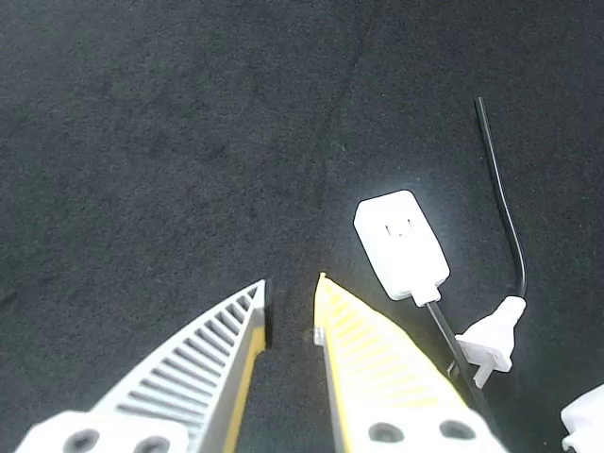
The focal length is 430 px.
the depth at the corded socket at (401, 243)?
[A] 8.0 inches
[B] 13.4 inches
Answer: A
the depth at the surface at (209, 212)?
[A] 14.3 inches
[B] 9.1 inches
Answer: B
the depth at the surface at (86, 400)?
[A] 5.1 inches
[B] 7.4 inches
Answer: B
